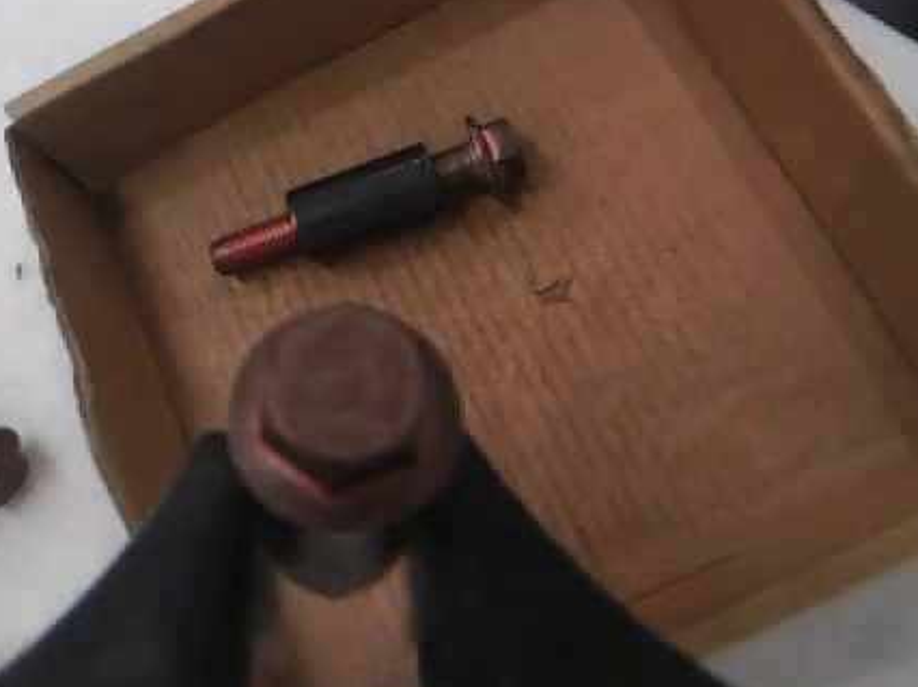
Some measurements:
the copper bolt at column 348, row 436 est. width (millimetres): 19
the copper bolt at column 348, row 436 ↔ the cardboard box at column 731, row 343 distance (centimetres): 16.9
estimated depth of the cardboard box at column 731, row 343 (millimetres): 229
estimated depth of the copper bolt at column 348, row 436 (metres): 0.084
